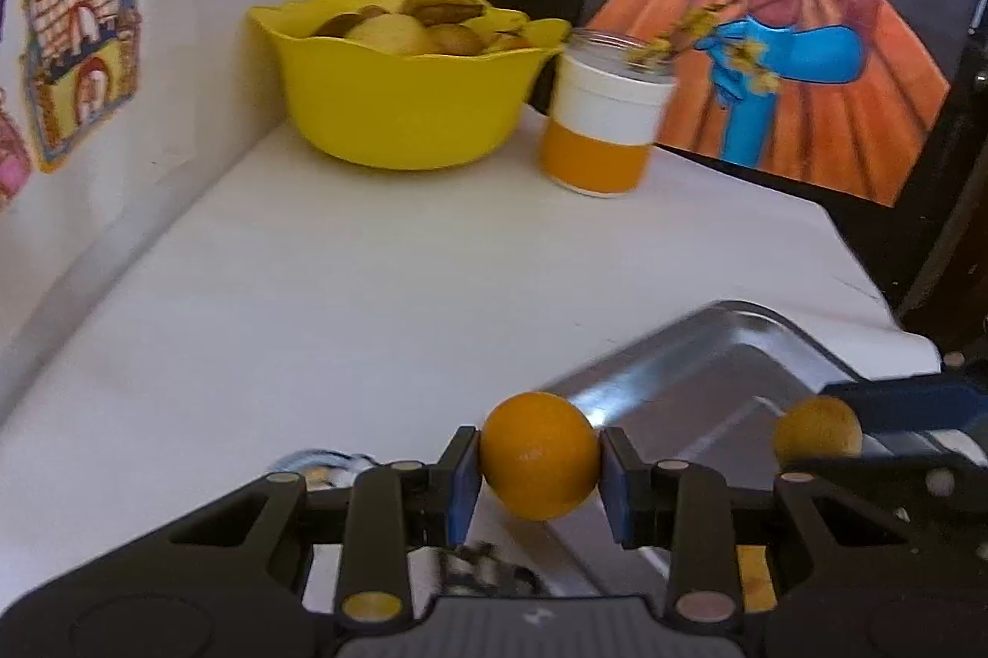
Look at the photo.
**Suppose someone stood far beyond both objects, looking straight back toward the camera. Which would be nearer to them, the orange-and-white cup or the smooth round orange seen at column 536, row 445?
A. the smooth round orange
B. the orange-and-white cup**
B

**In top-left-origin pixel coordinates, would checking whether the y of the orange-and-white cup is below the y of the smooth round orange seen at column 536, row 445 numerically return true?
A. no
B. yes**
B

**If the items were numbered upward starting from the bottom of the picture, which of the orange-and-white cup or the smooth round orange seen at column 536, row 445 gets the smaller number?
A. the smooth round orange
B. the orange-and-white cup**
A

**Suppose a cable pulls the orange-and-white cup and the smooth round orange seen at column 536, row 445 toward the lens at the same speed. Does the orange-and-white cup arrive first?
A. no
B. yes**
A

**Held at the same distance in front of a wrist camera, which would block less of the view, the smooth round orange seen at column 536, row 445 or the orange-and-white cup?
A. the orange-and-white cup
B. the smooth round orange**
B

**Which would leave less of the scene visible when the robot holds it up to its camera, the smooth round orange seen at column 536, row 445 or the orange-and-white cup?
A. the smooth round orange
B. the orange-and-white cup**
B

